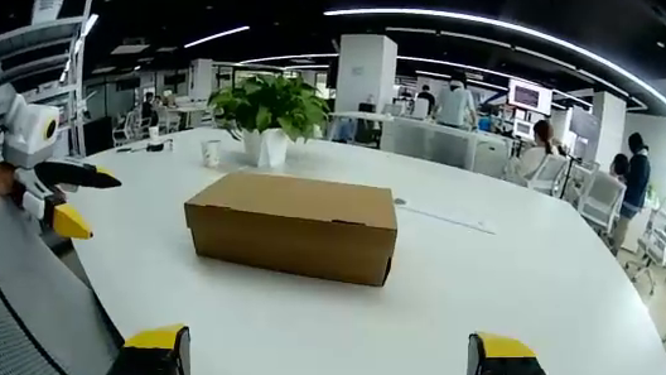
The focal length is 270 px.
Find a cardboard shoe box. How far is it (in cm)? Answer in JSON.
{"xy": [326, 230], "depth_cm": 32.4}
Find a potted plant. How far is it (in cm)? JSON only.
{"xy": [273, 110], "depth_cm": 75.1}
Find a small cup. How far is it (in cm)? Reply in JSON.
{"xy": [211, 148], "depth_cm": 80.9}
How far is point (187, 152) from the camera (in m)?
1.029
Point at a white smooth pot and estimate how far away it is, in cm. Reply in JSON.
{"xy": [264, 145], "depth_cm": 80.6}
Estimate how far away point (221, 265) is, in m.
0.366
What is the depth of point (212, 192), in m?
0.380
